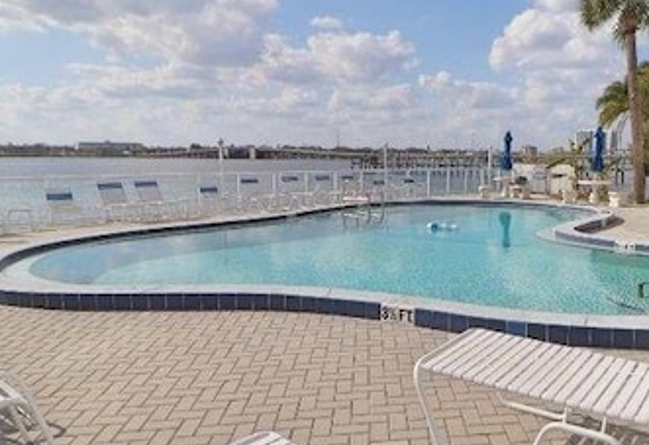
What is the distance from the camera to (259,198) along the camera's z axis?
17.2 meters

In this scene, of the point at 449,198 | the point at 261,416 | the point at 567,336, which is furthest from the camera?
the point at 449,198

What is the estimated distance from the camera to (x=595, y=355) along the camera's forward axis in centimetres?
333

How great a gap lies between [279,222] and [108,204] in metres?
3.88

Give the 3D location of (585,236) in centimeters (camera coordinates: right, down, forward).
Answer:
(486, 24, 1062)

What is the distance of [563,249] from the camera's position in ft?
34.9

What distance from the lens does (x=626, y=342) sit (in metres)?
4.59

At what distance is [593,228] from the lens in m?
12.0

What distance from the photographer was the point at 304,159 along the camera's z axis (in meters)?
54.2

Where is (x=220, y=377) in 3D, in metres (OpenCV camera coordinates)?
(-0.71, 1.12, 4.47)

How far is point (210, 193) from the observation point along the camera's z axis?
16.7 metres

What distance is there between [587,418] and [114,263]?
887 centimetres

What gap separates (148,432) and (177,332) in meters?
2.12

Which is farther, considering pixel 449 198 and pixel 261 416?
pixel 449 198

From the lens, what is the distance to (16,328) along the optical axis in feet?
20.2

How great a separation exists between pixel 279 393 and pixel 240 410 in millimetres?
334

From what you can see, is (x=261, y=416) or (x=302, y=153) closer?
(x=261, y=416)

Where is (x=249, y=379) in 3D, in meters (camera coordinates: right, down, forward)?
(-0.50, 1.12, 4.40)

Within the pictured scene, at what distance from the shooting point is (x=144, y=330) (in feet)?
19.2

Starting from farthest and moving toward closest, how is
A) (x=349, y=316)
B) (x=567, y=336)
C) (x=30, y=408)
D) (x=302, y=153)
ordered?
(x=302, y=153) → (x=349, y=316) → (x=567, y=336) → (x=30, y=408)

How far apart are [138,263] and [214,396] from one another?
7108 millimetres

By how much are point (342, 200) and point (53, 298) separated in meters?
11.8

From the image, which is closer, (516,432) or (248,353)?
(516,432)
